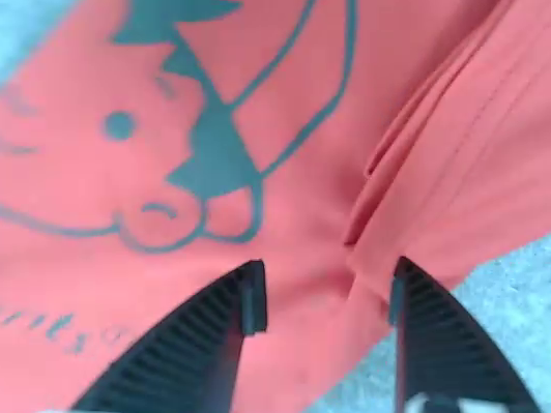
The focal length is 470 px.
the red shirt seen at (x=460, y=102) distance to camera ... 13.5 cm
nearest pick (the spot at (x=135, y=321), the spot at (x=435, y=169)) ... the spot at (x=435, y=169)
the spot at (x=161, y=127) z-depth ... 14.2 cm
